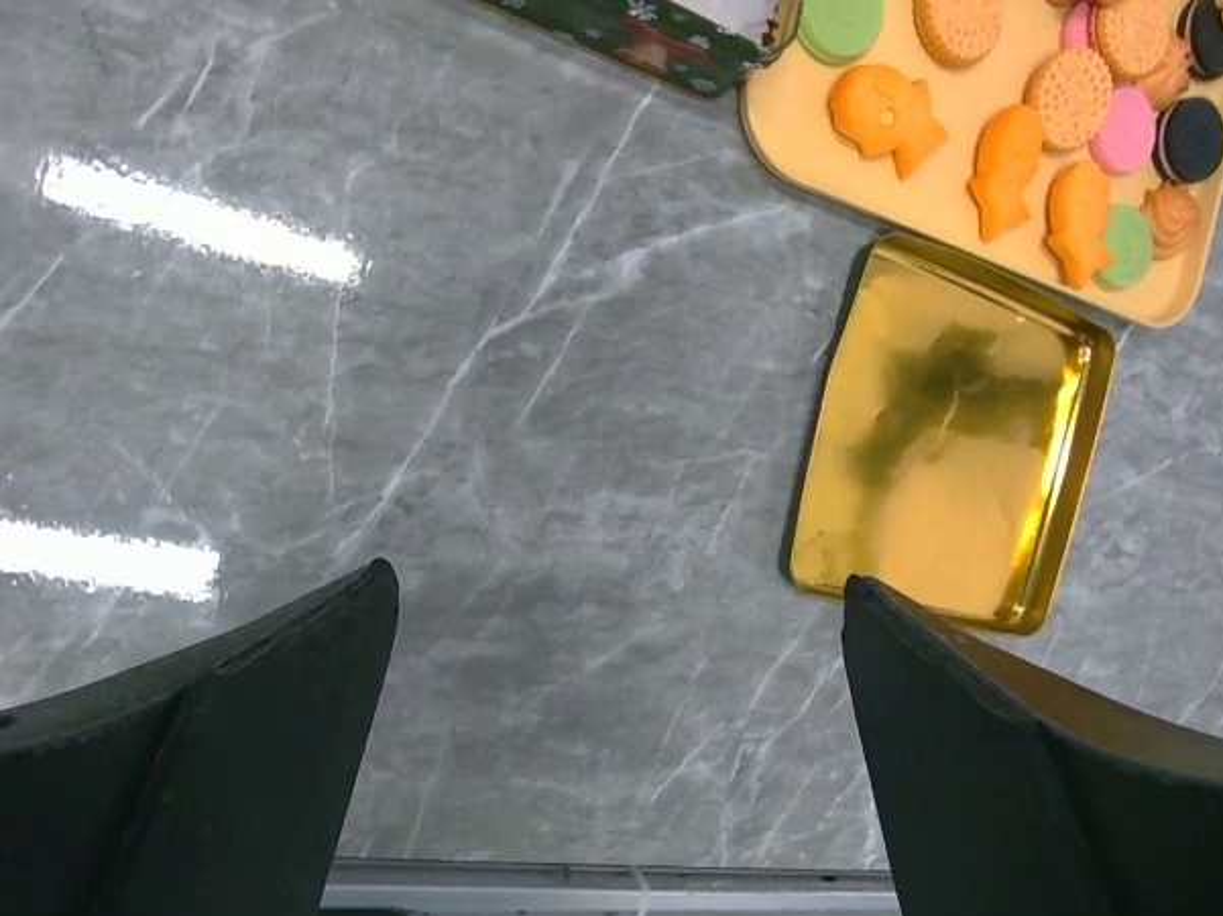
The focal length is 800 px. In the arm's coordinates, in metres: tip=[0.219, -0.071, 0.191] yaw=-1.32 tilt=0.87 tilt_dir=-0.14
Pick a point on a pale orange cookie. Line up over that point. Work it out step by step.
Pale orange cookie: at (1069, 90)
Going straight down, the gripper lands at: (444, 495)
Offset right in the image ≈ 0.302 m
Offset up in the image ≈ 0.197 m
Image right, in the arm's axes = (cos(yaw), sin(yaw)) = (cos(-1.32), sin(-1.32)) = (0.248, -0.969)
Image up, in the arm's axes = (-sin(yaw), cos(yaw)) = (0.969, 0.248)
Move = offset right × image right + offset up × image up = 0.302 × (0.248, -0.969) + 0.197 × (0.969, 0.248) = (0.266, -0.244) m
Goal = tip + move = (0.219, -0.071) + (0.266, -0.244) = (0.485, -0.315) m
Length of the move = √(0.266² + (-0.244)²) = 0.361 m
Lined up before the move (within 0.02 m)? 0.361 ≥ 0.02, so no
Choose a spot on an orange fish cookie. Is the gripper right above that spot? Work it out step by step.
Orange fish cookie: at (880, 106)
Going straight down, the gripper lands at: (444, 495)
Offset right in the image ≈ 0.185 m
Offset up in the image ≈ 0.170 m
Image right, in the arm's axes = (cos(yaw), sin(yaw)) = (cos(-1.32), sin(-1.32)) = (0.248, -0.969)
Image up, in the arm's axes = (-sin(yaw), cos(yaw)) = (0.969, 0.248)
Move = offset right × image right + offset up × image up = 0.185 × (0.248, -0.969) + 0.170 × (0.969, 0.248) = (0.211, -0.137) m
Goal = tip + move = (0.219, -0.071) + (0.211, -0.137) = (0.430, -0.208) m
Length of the move = √(0.211² + (-0.137)²) = 0.252 m
Lined up (within 0.02 m)? 0.252 ≥ 0.02, so no
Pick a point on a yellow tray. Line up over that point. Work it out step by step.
Yellow tray: at (965, 391)
Going straight down, the gripper lands at: (444, 495)
Offset right in the image ≈ 0.263 m
Offset up in the image ≈ 0.047 m
Image right, in the arm's axes = (cos(yaw), sin(yaw)) = (cos(-1.32), sin(-1.32)) = (0.248, -0.969)
Image up, in the arm's axes = (-sin(yaw), cos(yaw)) = (0.969, 0.248)
Move = offset right × image right + offset up × image up = 0.263 × (0.248, -0.969) + 0.047 × (0.969, 0.248) = (0.111, -0.243) m
Goal = tip + move = (0.219, -0.071) + (0.111, -0.243) = (0.330, -0.314) m
Length of the move = √(0.111² + (-0.243)²) = 0.267 m
Lined up before the move (within 0.02 m)? 0.267 ≥ 0.02, so no
